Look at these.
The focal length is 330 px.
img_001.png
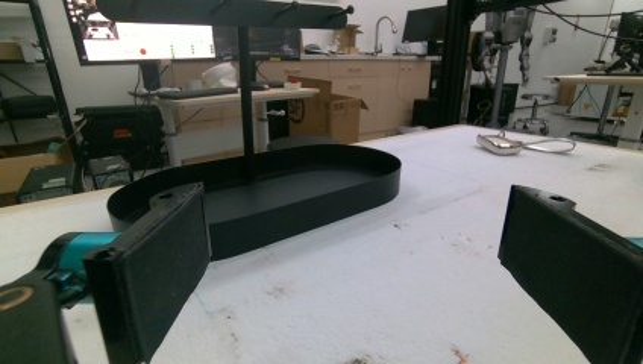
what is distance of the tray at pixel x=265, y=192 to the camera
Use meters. about 0.360 m
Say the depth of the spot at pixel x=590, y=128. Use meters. about 3.593 m
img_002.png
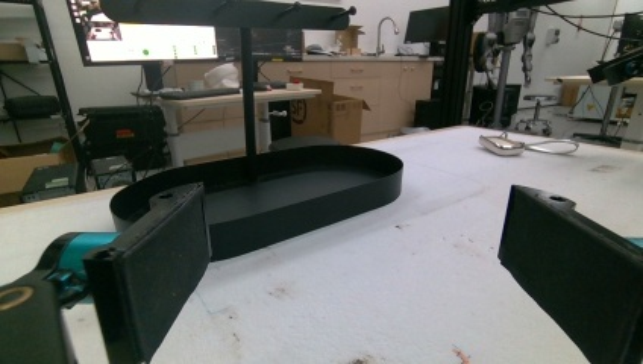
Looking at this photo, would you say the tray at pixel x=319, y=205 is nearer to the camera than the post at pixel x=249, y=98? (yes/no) yes
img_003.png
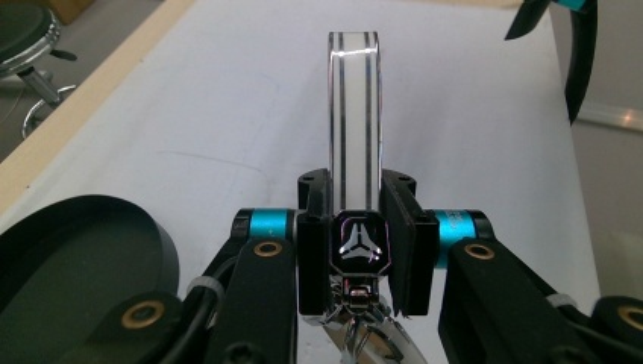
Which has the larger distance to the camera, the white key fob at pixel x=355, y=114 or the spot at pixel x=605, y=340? the white key fob at pixel x=355, y=114
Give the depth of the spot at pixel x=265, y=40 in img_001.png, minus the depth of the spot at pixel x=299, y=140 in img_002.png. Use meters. 0.395 m
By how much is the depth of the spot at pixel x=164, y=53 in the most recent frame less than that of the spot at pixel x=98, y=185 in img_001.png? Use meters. 1.003 m
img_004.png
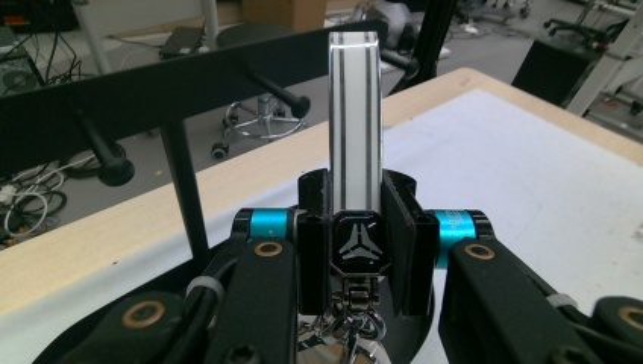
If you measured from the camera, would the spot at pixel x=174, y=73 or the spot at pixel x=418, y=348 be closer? the spot at pixel x=174, y=73
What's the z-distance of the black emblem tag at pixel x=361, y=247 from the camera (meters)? about 0.087 m
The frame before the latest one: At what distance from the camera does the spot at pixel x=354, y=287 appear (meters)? about 0.083 m
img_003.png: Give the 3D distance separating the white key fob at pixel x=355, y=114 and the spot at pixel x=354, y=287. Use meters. about 0.045 m
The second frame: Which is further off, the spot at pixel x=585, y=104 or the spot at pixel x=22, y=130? the spot at pixel x=585, y=104
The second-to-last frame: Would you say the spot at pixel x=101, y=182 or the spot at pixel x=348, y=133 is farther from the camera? the spot at pixel x=101, y=182
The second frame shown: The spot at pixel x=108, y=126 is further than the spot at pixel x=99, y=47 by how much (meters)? about 0.907 m
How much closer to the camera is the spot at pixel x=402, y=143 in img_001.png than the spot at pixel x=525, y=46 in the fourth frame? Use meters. 2.191 m
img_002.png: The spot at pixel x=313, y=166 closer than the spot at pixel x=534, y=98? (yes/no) yes
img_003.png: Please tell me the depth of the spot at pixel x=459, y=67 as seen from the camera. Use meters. about 0.381 m
